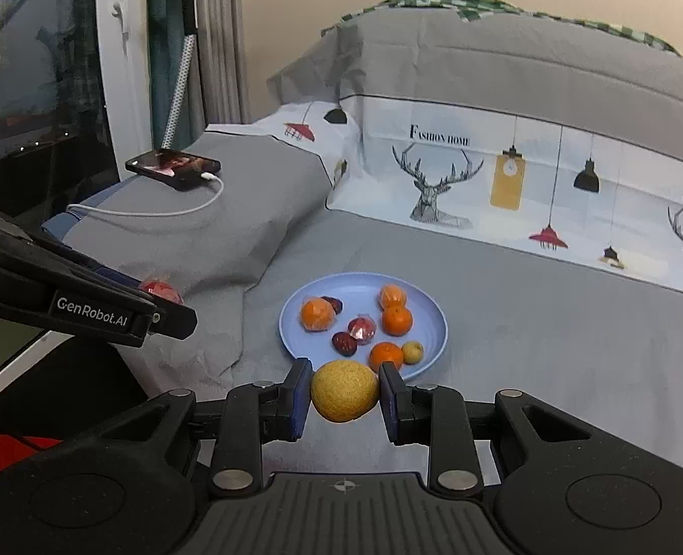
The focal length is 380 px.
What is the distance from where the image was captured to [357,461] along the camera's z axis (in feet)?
1.030

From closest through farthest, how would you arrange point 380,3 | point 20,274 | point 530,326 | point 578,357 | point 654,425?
point 20,274 → point 654,425 → point 578,357 → point 530,326 → point 380,3

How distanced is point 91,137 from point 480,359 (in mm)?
1663

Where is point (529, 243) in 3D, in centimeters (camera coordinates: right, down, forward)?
(34.0, -6.3, 63.3)

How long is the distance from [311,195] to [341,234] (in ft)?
0.285

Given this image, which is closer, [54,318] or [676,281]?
[54,318]

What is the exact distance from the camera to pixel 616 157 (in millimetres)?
579

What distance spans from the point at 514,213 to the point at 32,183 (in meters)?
1.601

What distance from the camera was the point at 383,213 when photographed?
0.726 metres

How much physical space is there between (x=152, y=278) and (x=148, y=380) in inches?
4.23

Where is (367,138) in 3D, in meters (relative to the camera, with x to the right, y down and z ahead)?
(0.055, -0.296, 0.776)

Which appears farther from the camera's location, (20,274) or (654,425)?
(654,425)

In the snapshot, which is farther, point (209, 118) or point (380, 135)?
point (209, 118)

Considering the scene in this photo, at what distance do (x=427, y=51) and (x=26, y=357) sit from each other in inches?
51.97

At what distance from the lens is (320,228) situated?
2.195 feet

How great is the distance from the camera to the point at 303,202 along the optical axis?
1.961 feet

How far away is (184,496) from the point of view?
0.050 meters

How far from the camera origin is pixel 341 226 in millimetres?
677

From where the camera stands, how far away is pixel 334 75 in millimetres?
818

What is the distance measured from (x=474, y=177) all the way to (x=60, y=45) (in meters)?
1.571

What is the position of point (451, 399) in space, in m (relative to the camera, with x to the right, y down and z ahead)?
(0.028, 0.031, 0.091)

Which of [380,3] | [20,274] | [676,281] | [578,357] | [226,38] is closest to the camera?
[20,274]

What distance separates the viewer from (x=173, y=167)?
0.471 meters
